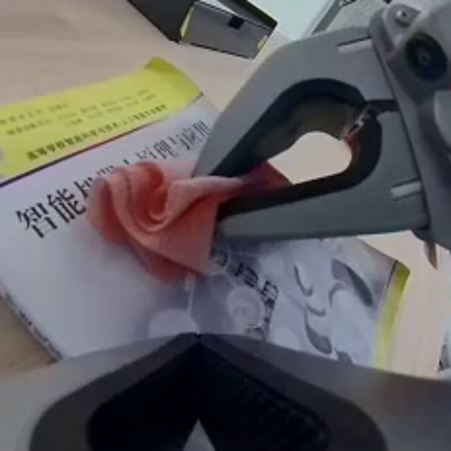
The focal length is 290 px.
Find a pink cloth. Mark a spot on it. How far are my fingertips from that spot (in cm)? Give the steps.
Where the fingertips would meet: pixel (214, 328), depth ≈ 11.0 cm
Pink cloth: pixel (153, 209), depth ≈ 12.2 cm
Ahead = object depth − fingertip depth = 12.2 − 11.0 = 1.2 cm
Right of the fingertips ≈ -2.5 cm
Down from the fingertips ≈ -4.6 cm
Total distance = √(ahead² + right² + down²) = √(1.2² + (-2.5)² + (-4.6)²) = 5.4 cm
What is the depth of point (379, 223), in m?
0.112
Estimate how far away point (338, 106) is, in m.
0.133
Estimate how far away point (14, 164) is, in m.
0.121
